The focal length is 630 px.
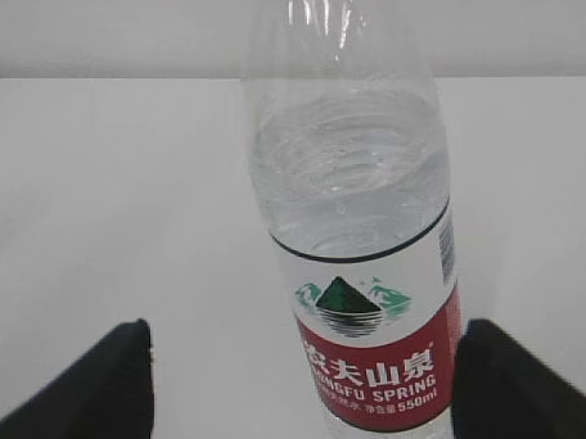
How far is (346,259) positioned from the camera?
0.641 ft

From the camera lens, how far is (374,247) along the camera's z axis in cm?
19.3

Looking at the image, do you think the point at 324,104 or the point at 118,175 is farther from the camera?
the point at 118,175

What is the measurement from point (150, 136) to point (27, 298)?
193mm

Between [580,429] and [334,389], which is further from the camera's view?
[334,389]

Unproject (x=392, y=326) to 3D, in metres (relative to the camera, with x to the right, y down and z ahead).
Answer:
(0.033, 0.036, 0.212)

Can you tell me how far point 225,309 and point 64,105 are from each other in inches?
15.22

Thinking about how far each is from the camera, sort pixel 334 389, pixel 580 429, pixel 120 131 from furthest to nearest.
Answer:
pixel 120 131 > pixel 334 389 > pixel 580 429

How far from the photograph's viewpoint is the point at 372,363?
0.730 ft

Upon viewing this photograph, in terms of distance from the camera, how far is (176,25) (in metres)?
0.599

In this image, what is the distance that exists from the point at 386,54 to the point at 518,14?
10.7 centimetres

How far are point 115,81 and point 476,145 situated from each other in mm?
406

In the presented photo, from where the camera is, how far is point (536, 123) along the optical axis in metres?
0.445

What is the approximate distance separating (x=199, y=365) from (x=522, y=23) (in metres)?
0.348

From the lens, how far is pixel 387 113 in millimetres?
189

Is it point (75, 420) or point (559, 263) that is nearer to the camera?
point (75, 420)

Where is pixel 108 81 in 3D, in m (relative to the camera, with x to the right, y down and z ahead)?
(-0.197, -0.148, 0.677)

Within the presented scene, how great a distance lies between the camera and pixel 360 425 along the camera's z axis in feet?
0.820

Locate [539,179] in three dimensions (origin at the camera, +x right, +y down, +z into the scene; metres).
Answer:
(0.156, -0.026, 0.398)

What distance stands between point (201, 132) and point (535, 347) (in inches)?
13.31

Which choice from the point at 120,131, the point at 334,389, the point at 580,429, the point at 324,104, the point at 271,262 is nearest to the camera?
the point at 580,429

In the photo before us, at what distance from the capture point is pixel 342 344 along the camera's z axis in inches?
8.66

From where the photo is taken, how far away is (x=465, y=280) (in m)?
0.346
